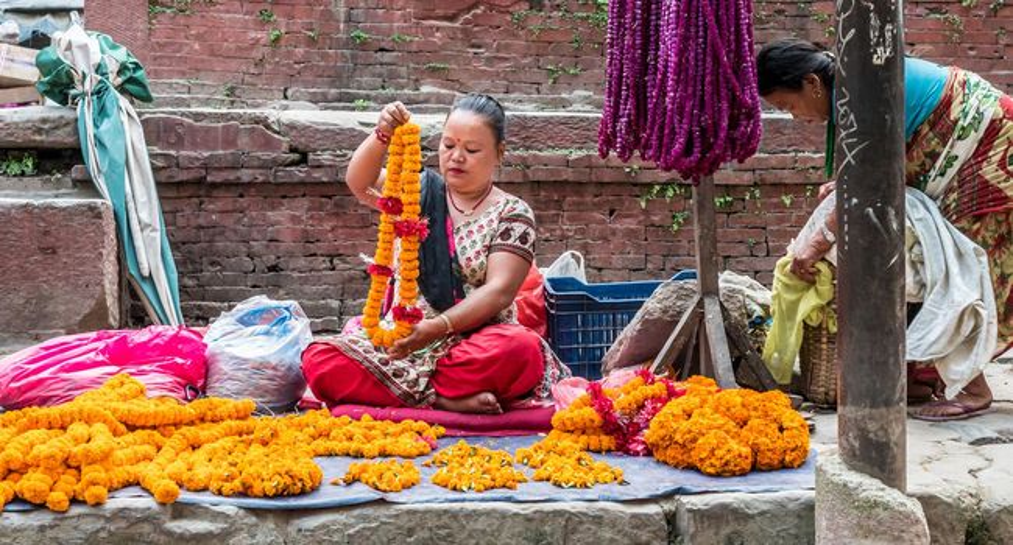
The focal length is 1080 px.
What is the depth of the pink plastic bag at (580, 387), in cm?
427.7
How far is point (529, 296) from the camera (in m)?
5.004
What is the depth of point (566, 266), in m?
5.398
